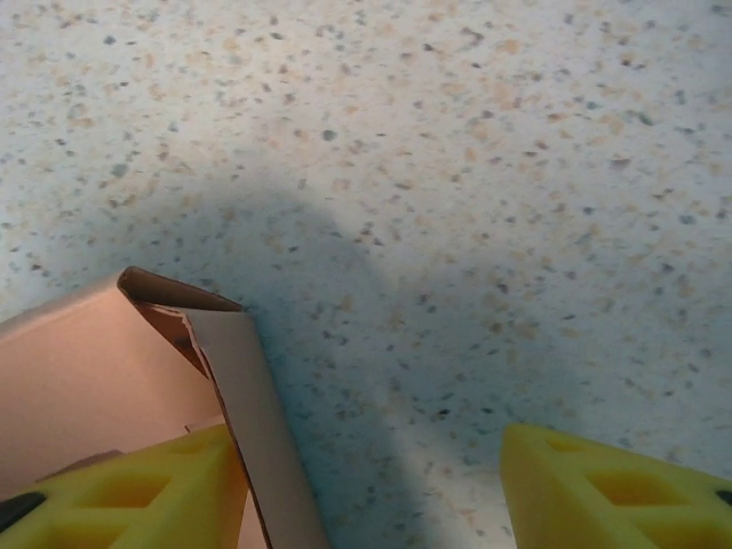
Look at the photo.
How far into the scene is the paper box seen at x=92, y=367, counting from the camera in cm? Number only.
8.7
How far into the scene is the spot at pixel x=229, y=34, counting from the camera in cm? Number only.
12.4
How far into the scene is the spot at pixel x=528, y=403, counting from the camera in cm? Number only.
10.7
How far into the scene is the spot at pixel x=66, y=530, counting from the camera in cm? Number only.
5.9
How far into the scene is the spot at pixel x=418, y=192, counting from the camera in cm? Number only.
11.4
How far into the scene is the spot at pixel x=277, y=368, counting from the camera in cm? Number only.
11.9
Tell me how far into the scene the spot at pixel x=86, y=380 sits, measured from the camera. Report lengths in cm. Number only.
8.8
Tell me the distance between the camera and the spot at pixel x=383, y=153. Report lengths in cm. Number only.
11.5
